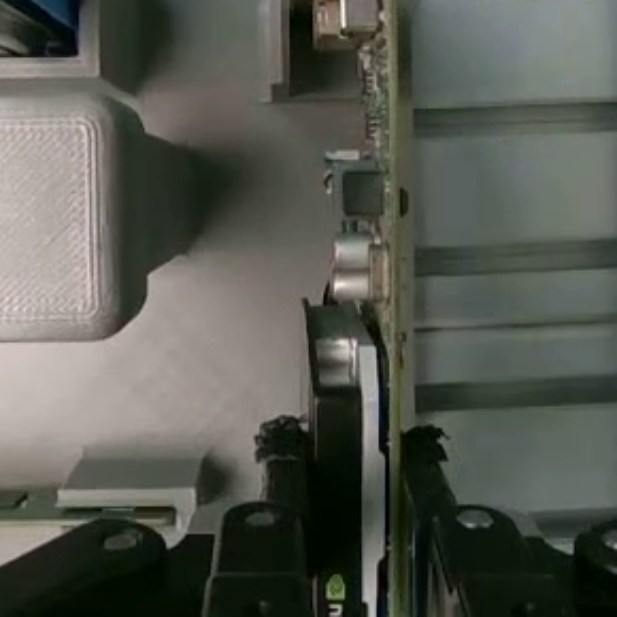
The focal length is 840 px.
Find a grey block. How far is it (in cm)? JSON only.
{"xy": [30, 209], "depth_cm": 9.4}
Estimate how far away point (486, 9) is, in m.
0.238
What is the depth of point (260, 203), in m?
0.236
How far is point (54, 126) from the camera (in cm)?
9.4
